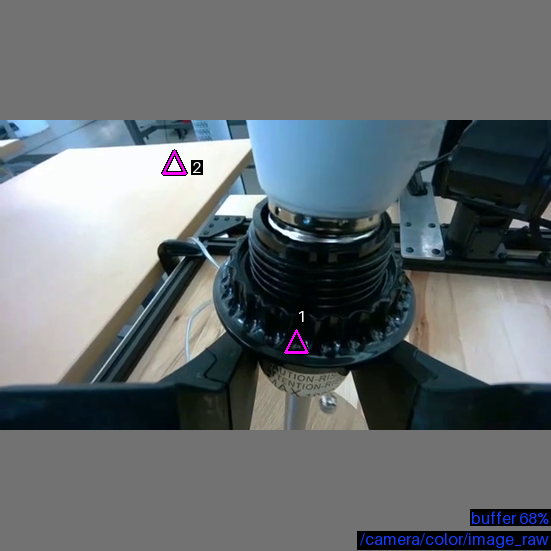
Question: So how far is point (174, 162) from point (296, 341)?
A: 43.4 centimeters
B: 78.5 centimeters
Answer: B

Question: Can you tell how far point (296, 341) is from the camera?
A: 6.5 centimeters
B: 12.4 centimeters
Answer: A

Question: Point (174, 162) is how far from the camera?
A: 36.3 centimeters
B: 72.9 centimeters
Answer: B

